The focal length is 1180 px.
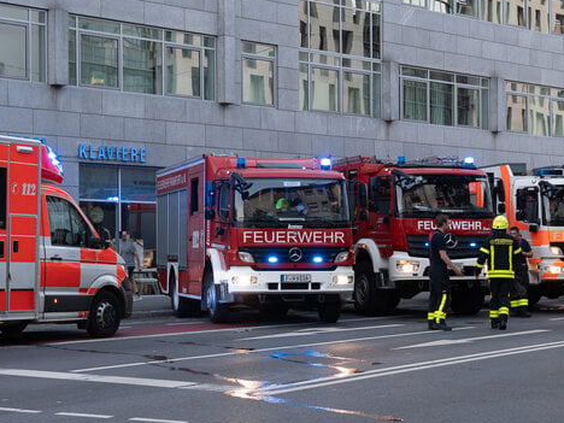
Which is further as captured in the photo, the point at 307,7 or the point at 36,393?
the point at 307,7

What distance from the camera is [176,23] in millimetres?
32058

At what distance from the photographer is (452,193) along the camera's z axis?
22.6 metres

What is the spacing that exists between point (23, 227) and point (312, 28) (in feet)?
68.0

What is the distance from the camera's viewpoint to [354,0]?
37.4 metres

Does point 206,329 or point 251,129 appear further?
point 251,129

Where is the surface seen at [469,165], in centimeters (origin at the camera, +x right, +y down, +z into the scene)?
(363, -88, 2302)

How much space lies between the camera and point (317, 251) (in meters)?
20.3

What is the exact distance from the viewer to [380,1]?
38.1 metres

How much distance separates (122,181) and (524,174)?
35.5ft

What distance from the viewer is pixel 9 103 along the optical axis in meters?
28.3

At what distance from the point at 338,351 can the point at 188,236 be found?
7233 millimetres

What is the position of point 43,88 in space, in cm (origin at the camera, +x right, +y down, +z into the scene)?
(-586, -302, 2906)

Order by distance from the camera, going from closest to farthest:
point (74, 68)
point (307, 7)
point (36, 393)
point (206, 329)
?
point (36, 393) → point (206, 329) → point (74, 68) → point (307, 7)

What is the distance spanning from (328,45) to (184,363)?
2362 centimetres

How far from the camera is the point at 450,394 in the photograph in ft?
36.9

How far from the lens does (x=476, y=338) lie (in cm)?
1768

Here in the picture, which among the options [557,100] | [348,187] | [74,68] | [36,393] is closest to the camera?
[36,393]

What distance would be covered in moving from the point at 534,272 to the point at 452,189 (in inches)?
102

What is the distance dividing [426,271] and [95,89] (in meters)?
11.7

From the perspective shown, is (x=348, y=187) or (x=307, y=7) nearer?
(x=348, y=187)

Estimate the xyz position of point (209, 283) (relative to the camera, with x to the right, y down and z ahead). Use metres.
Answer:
(-1.29, 1.28, 20.88)

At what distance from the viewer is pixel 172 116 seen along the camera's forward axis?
104 feet
